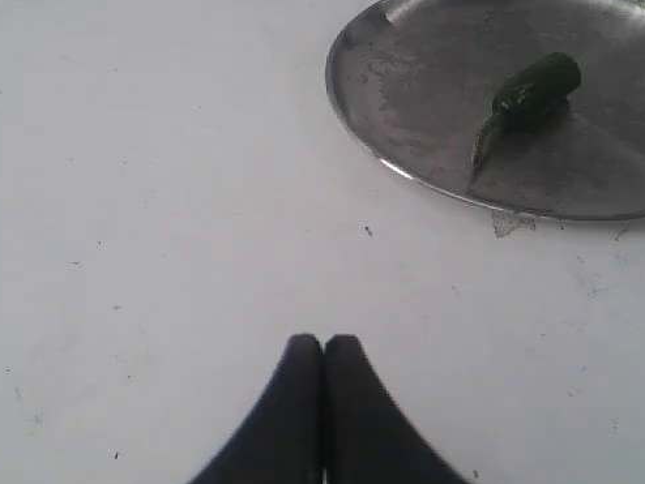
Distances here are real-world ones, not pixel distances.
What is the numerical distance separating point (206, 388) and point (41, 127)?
218mm

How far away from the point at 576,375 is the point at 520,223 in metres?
0.09

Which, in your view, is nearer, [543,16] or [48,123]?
[48,123]

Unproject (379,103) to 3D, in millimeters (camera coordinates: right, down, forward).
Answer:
(35, -85, 390)

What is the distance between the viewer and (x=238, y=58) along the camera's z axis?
0.44 m

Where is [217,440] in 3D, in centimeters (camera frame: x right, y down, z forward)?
(-3.8, 7.1, 23.6)

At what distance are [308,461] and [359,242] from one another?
232 millimetres

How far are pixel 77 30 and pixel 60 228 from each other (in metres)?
0.22

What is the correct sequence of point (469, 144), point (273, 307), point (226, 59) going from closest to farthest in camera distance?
1. point (273, 307)
2. point (469, 144)
3. point (226, 59)

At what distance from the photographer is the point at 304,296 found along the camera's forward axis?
0.28m

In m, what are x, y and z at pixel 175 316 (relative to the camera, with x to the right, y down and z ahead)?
(-0.063, 0.032, 0.277)

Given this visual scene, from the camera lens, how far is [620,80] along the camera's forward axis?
1.314ft

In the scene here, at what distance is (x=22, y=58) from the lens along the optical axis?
441 millimetres

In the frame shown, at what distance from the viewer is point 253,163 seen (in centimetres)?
35.3

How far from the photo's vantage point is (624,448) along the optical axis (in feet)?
0.77

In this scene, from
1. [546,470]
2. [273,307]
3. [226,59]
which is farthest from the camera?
[226,59]

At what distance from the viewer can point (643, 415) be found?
243 mm

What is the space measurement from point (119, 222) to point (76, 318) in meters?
0.06

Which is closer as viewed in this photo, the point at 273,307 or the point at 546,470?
the point at 546,470

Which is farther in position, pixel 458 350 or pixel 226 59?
pixel 226 59

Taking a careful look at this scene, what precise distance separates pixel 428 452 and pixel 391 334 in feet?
0.62

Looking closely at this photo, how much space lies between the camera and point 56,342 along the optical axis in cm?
26.8

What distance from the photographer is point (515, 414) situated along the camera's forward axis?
243mm
